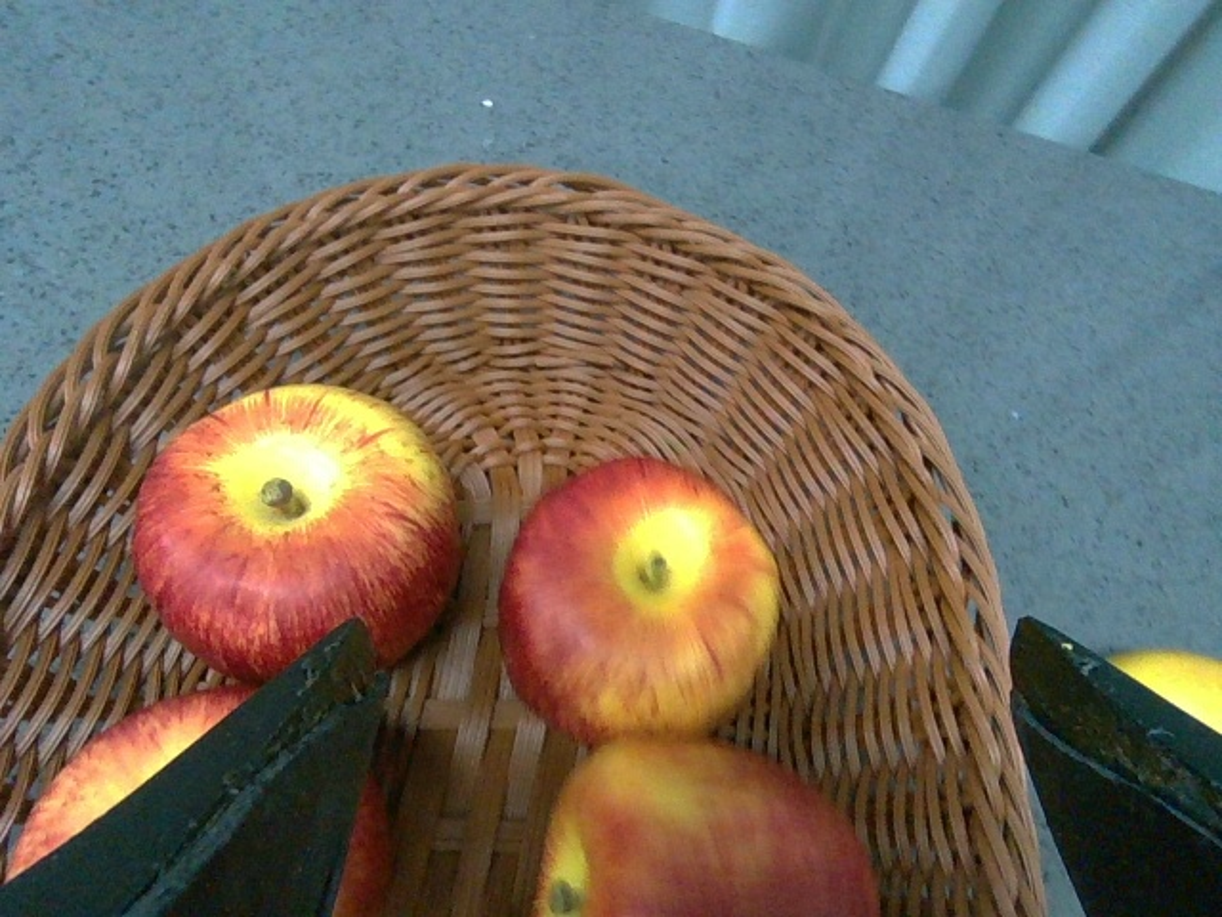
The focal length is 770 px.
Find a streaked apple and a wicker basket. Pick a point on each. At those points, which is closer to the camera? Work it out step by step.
Streaked apple: at (298, 511), depth ≈ 16.7 cm
Wicker basket: at (562, 323), depth ≈ 26.1 cm
Depths: 16.7 < 26.1
Closer to the camera: streaked apple
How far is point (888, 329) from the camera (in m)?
0.325
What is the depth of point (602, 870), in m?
0.136
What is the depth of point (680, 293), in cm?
24.9
